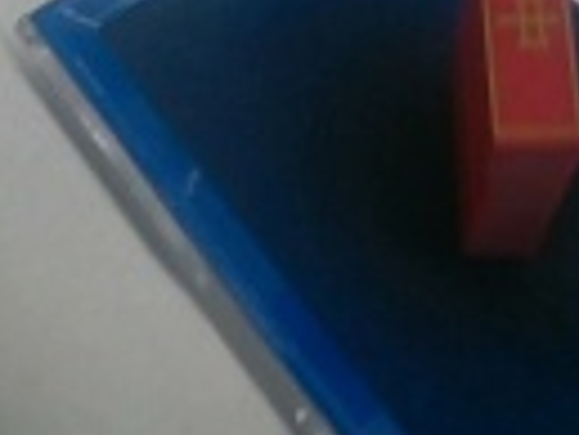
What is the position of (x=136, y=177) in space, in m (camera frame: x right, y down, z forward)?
(-0.024, -0.007, 0.156)

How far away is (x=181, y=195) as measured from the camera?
0.15 meters

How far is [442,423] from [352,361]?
0.01 metres

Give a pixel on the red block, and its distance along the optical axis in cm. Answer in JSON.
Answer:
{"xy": [522, 82], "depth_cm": 10.7}

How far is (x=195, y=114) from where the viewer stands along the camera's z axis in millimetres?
156

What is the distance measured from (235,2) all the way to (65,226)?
48mm

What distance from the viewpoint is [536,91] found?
10.6 cm

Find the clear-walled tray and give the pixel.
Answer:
(145, 141)

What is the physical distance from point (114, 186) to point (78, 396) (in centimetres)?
3.6

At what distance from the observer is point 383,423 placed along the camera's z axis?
137mm

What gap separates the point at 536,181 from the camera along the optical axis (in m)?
0.12

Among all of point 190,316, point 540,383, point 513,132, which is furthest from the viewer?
point 190,316

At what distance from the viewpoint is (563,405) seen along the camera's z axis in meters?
0.14

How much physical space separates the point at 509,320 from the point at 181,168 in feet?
0.18

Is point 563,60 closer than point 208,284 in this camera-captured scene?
Yes

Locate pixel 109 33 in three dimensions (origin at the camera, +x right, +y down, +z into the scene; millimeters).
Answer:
(-29, -31, 162)

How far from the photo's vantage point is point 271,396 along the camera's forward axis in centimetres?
15.6

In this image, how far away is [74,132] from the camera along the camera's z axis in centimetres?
17.4

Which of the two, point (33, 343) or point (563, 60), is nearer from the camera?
point (563, 60)
